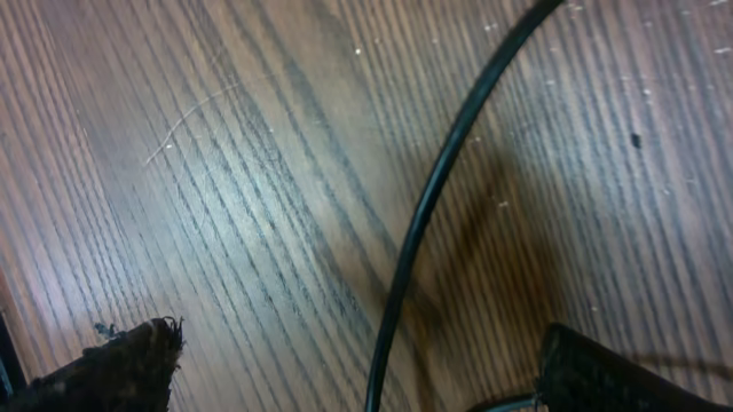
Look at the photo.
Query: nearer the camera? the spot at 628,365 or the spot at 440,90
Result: the spot at 628,365
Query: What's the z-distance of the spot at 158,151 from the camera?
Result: 0.149 m
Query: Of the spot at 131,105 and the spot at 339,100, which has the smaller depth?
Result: the spot at 339,100
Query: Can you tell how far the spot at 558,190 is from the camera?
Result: 0.114 m
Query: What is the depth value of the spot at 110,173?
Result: 0.157 m
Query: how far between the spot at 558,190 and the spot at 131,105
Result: 0.163 m
